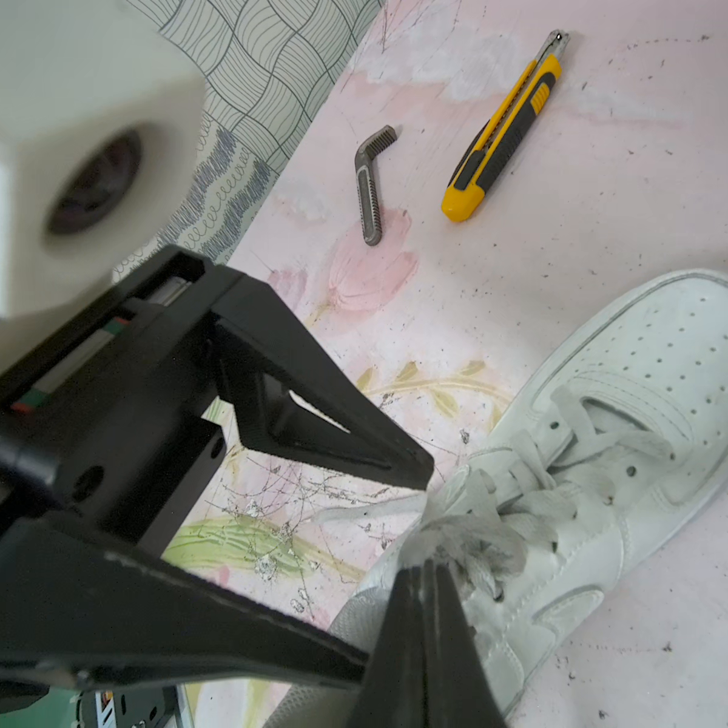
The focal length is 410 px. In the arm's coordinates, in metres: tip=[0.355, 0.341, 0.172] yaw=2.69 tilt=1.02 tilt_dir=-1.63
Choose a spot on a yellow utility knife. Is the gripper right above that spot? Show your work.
Yellow utility knife: at (494, 145)
Where the gripper would land: (509, 580)
Error right in the picture ≈ -0.012 m
Error up in the picture ≈ 0.277 m
Picture right, in the arm's axes = (cos(yaw), sin(yaw)) = (cos(2.69), sin(2.69)) = (-0.900, 0.436)
Picture up, in the arm's axes = (-sin(yaw), cos(yaw)) = (-0.436, -0.900)
Move = error right × picture right + error up × picture up = -0.012 × (-0.900, 0.436) + 0.277 × (-0.436, -0.900) = (-0.110, -0.255) m
Target = tip + move = (0.355, 0.341) + (-0.110, -0.255) = (0.245, 0.086) m
Length of the move = √((-0.110)² + (-0.255)²) = 0.278 m
Lined up (within 0.02 m)? 0.278 ≥ 0.02, so no
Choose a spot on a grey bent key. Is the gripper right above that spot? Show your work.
Grey bent key: at (381, 140)
Where the gripper would land: (509, 580)
Error right in the picture ≈ -0.131 m
Error up in the picture ≈ 0.368 m
Picture right, in the arm's axes = (cos(yaw), sin(yaw)) = (cos(2.69), sin(2.69)) = (-0.900, 0.436)
Picture up, in the arm's axes = (-sin(yaw), cos(yaw)) = (-0.436, -0.900)
Move = error right × picture right + error up × picture up = -0.131 × (-0.900, 0.436) + 0.368 × (-0.436, -0.900) = (-0.043, -0.388) m
Target = tip + move = (0.355, 0.341) + (-0.043, -0.388) = (0.312, -0.047) m
Length of the move = √((-0.043)² + (-0.388)²) = 0.390 m
Lined up (within 0.02 m)? 0.390 ≥ 0.02, so no
